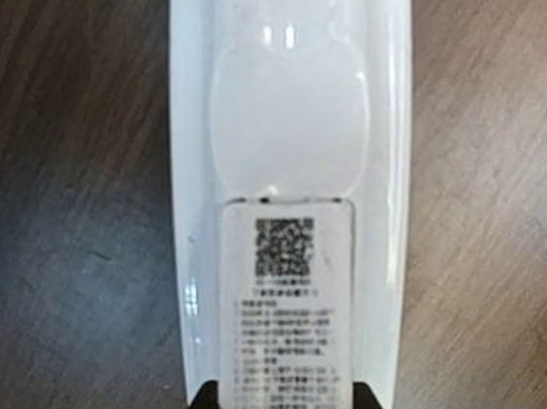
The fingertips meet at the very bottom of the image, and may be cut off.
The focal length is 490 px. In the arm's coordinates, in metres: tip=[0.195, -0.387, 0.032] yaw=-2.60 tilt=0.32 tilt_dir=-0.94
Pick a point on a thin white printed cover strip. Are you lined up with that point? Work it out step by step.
Thin white printed cover strip: pixel (285, 277)
Going straight down, the gripper lands at: (285, 404)
Gap right in the picture ~ 0.000 m
Gap up in the picture ~ 0.031 m
Picture right, in the arm's axes = (cos(yaw), sin(yaw)) = (cos(-2.60), sin(-2.60)) = (-0.857, -0.516)
Picture up, in the arm's axes = (-sin(yaw), cos(yaw)) = (0.516, -0.857)
Move = gap right * picture right + gap up * picture up = 0.000 * (-0.857, -0.516) + 0.031 * (0.516, -0.857) = (0.016, -0.027) m
Goal = tip + move = (0.195, -0.387) + (0.016, -0.027) = (0.211, -0.414) m
Distance to move = sqrt(0.016**2 + (-0.027)**2) = 0.031 m
Lined up (within 0.02 m)? 0.031 >= 0.02, so no
